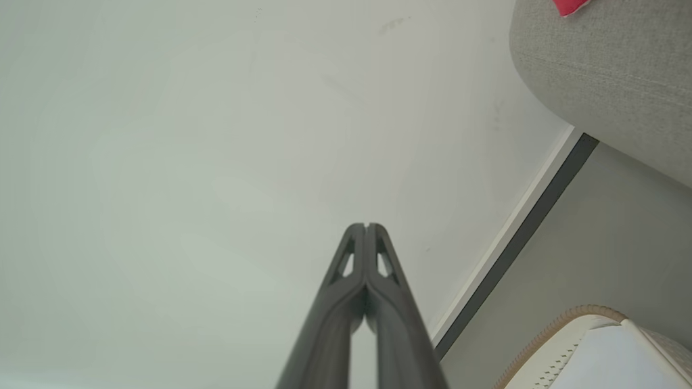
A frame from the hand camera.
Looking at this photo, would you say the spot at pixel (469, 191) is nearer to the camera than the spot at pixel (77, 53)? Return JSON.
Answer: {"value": false}
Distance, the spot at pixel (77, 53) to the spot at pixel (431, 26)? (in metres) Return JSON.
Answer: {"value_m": 0.51}
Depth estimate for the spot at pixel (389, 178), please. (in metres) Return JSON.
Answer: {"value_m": 0.60}
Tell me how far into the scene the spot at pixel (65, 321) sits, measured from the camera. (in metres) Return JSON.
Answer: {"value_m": 0.73}
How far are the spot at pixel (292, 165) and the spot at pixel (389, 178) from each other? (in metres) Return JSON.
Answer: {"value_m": 0.17}
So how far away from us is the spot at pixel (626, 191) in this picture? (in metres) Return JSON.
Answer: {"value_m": 0.50}
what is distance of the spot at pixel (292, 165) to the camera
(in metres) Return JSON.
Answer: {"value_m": 0.58}
